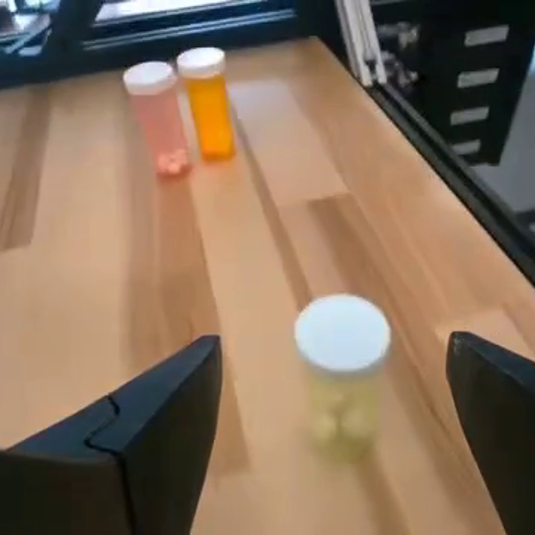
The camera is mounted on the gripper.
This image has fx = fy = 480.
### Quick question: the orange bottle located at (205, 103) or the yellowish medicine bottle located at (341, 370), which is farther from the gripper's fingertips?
the orange bottle

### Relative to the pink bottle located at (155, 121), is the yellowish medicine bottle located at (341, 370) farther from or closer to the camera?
closer

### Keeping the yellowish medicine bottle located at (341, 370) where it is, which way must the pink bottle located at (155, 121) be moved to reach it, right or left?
right

